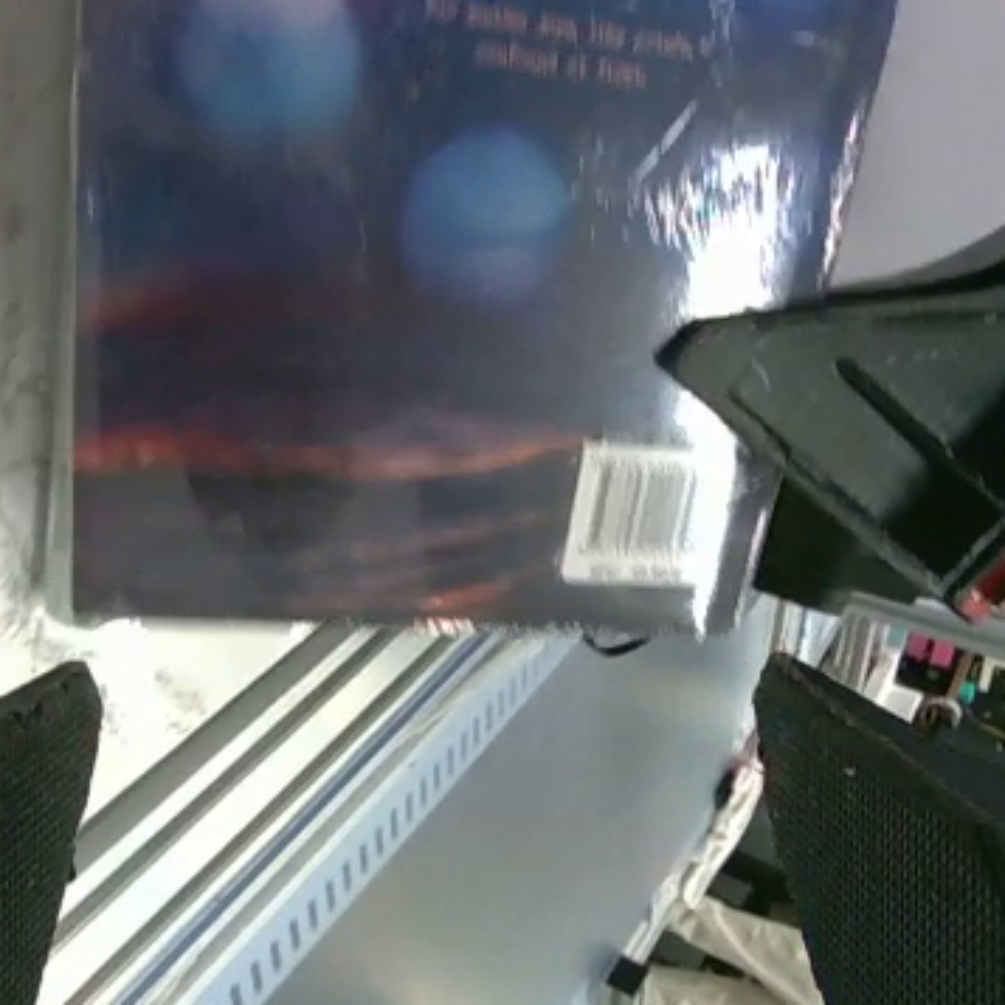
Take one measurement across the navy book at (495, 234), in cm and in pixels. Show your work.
True size ≈ 16.5 cm
Edges: (76, 223), (833, 243)
Apparent size = √((833 - 76)² + (243 - 223)²) = 757 px
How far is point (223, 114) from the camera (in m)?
0.207
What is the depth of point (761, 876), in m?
3.545
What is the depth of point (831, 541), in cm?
48.9
